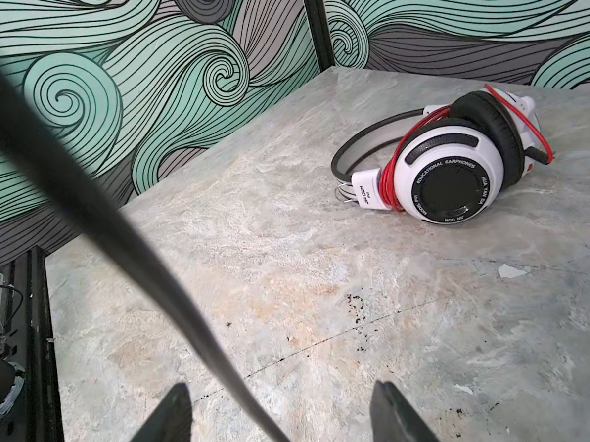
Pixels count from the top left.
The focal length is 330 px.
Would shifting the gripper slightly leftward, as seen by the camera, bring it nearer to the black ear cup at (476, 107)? no
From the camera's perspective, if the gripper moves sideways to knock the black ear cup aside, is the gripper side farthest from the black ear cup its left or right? left
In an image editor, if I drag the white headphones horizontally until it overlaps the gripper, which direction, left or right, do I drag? left
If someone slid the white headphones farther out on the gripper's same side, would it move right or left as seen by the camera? right
